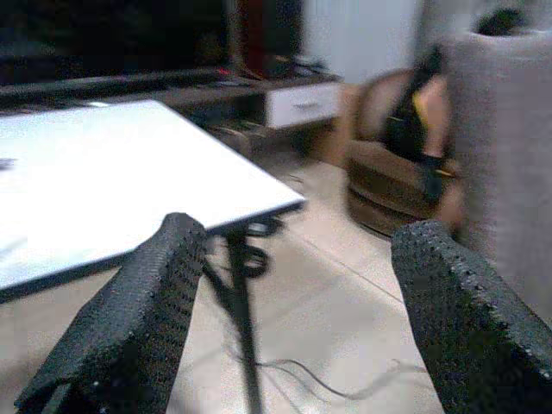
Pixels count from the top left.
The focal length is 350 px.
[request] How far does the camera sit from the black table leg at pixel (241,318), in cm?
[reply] 53.7 centimeters
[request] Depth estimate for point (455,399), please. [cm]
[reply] 7.1 centimeters
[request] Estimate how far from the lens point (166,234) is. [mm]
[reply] 85 millimeters
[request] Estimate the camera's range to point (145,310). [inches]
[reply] 2.4 inches
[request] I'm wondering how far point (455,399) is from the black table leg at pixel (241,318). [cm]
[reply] 49.5 centimeters
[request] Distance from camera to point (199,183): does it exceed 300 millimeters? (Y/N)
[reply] Y
